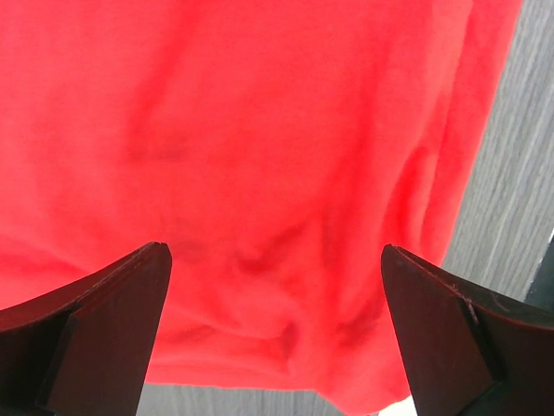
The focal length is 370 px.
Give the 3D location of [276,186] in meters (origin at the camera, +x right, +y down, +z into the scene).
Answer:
(0.000, -0.011, 0.196)

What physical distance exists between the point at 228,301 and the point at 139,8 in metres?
0.161

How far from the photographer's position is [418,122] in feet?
0.572

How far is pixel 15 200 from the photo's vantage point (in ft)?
0.713

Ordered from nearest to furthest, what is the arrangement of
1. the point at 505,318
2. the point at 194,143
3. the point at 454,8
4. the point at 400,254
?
1. the point at 505,318
2. the point at 400,254
3. the point at 454,8
4. the point at 194,143

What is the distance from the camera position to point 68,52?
176mm

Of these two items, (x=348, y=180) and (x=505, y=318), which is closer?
(x=505, y=318)

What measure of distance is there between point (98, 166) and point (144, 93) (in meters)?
0.054

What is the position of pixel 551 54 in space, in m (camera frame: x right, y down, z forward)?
(0.122, -0.068, 0.160)

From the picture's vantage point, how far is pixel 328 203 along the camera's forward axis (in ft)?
0.640

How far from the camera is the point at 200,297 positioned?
227mm

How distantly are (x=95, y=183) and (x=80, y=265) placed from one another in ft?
0.182

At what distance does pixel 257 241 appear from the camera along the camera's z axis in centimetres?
21.0

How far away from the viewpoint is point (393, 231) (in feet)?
0.643

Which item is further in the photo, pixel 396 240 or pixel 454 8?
pixel 396 240

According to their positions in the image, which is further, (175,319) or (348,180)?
(175,319)

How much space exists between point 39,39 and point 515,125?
0.760 ft

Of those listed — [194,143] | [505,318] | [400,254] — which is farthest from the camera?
[194,143]

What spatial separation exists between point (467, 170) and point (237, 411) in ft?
0.819

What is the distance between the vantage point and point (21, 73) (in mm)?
182

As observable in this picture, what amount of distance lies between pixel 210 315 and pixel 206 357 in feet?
0.179

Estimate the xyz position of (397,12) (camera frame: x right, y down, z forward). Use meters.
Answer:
(0.051, -0.083, 0.153)

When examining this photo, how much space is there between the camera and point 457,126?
17.1 centimetres
